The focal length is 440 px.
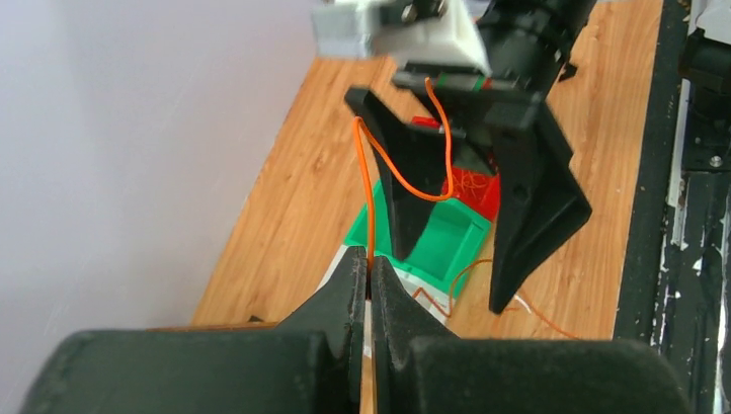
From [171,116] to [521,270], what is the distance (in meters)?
0.712

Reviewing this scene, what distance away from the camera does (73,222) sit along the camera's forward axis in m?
0.662

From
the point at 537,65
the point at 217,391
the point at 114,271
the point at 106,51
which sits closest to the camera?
the point at 217,391

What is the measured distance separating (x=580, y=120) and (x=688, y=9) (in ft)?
0.807

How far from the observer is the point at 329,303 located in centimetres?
9.7

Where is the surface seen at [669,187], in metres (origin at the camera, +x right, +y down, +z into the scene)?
(0.399, -0.025, 0.561)

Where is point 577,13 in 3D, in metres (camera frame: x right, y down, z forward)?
(0.117, -0.107, 0.237)

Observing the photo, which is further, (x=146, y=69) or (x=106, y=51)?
(x=146, y=69)

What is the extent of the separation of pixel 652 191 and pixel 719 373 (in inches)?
9.00

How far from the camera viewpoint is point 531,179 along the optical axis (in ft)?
0.650

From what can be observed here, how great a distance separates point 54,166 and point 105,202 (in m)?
0.091

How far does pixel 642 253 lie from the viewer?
545 mm

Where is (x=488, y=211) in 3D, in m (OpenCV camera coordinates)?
(0.178, 0.006, 0.629)

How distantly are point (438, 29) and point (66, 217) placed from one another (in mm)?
670

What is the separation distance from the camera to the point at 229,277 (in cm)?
85.3

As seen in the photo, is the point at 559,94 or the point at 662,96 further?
the point at 559,94

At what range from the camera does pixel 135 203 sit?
0.737m

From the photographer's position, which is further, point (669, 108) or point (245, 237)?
point (245, 237)

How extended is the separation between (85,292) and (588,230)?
75.6 centimetres

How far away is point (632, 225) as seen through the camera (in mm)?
565

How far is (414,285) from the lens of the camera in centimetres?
58.6

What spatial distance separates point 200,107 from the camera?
32.27 inches

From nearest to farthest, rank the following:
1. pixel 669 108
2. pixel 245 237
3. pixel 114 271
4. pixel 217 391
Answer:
pixel 217 391 < pixel 669 108 < pixel 114 271 < pixel 245 237
